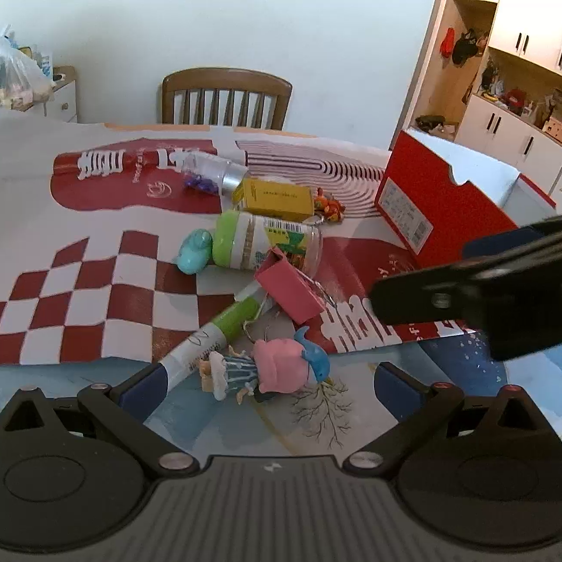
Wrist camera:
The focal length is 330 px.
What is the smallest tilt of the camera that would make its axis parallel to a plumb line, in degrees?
47 degrees
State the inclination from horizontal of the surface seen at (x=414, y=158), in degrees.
89 degrees
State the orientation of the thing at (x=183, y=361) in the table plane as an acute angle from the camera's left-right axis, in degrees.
52 degrees
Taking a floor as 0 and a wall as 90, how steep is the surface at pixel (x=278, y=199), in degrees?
35 degrees
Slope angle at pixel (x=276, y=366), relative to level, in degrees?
17 degrees
